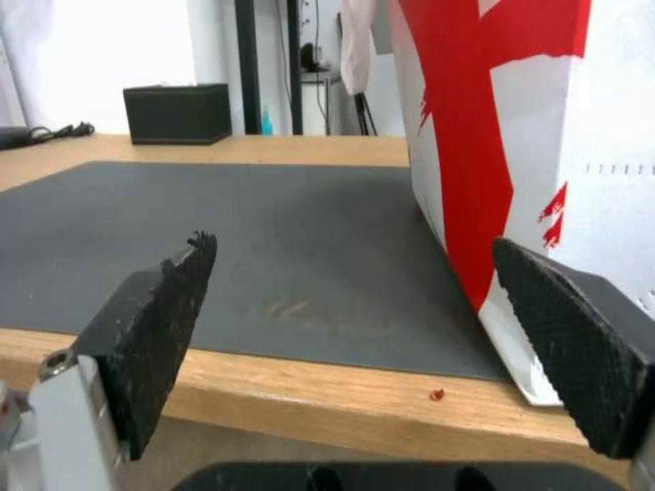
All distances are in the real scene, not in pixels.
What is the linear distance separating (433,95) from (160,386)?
227mm

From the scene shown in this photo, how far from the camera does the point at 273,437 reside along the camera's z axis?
8.48 inches

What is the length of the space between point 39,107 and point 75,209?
29.44 inches

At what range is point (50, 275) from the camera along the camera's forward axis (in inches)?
12.23

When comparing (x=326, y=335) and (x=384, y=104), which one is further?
(x=384, y=104)

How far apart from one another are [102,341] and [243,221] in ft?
1.08

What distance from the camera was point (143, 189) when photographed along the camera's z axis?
502 millimetres

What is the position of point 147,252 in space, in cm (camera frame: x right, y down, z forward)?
(-18.4, 0.7, 33.9)

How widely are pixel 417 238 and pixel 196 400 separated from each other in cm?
24.1

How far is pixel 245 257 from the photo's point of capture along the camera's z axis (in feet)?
1.07

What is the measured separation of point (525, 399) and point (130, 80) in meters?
1.01

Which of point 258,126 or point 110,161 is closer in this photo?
point 110,161

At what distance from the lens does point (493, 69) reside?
187 millimetres

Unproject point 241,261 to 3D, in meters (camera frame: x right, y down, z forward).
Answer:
(-0.084, 0.013, 0.322)

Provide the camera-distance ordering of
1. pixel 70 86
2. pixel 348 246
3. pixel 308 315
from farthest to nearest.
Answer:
pixel 70 86 > pixel 348 246 > pixel 308 315

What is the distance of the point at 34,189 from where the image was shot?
0.52 meters

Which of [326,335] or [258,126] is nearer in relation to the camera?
[326,335]

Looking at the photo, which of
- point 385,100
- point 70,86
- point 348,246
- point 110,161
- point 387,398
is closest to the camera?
point 387,398

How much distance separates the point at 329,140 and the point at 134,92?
0.45 metres

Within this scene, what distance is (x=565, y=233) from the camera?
0.563 feet

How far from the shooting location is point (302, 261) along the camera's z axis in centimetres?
31.9

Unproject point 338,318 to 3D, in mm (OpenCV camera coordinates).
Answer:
(8, 43, 253)

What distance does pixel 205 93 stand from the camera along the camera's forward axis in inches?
28.92
